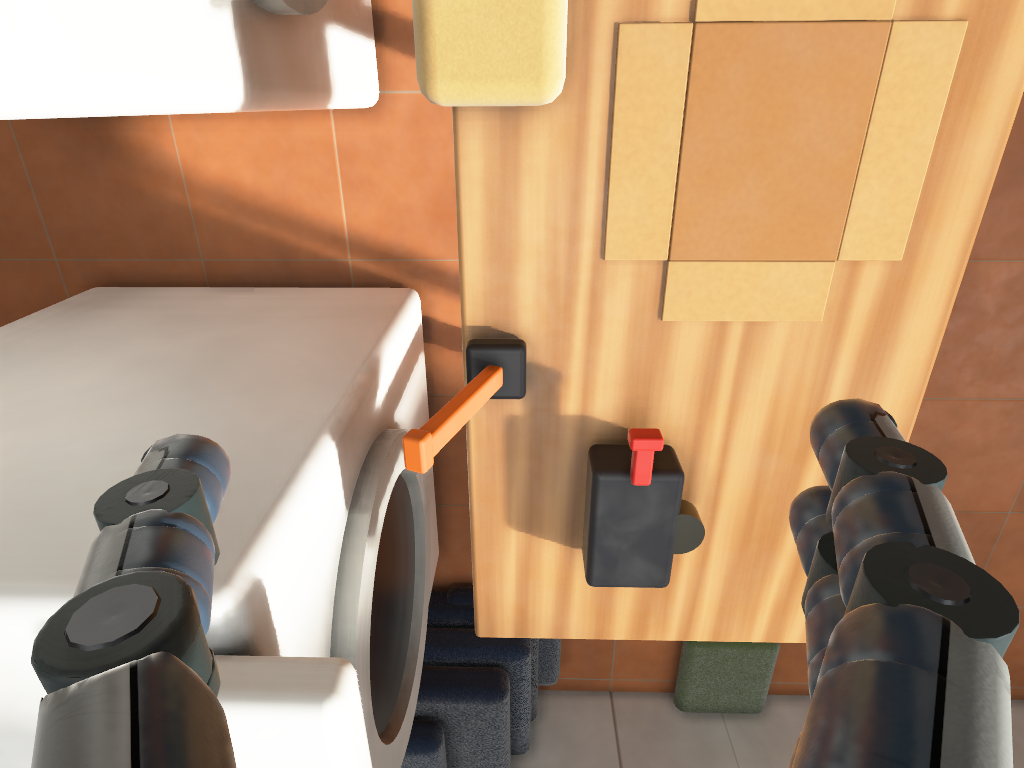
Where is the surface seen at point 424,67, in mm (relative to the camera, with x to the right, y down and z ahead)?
(-57, -205, 383)

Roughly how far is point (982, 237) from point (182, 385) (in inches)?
55.36

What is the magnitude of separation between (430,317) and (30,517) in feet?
2.596

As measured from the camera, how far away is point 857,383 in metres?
0.506

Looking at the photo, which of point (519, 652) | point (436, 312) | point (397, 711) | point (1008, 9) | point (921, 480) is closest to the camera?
point (921, 480)

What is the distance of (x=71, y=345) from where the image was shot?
905 millimetres

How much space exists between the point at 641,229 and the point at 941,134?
21.7cm

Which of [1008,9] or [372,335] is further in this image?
[372,335]

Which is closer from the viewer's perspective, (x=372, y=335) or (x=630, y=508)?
(x=630, y=508)

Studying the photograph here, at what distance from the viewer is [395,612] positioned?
0.931 meters

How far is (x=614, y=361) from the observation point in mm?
503

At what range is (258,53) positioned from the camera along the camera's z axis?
56.9 cm

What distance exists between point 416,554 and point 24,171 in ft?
3.415

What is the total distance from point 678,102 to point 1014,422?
135.4 centimetres

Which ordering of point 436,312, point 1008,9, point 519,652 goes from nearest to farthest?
point 1008,9
point 436,312
point 519,652

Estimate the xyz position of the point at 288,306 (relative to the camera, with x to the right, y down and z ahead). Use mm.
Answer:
(-406, -141, 1074)

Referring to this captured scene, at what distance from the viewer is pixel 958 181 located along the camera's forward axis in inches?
17.09

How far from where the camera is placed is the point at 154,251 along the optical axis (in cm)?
118.5

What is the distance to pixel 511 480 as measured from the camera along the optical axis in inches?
21.96

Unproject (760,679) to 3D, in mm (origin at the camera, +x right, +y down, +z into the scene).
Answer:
(664, 789, 1579)

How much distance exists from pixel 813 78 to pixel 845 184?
3.11 inches

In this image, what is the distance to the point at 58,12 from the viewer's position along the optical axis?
32.7 cm

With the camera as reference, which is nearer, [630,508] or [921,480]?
[921,480]
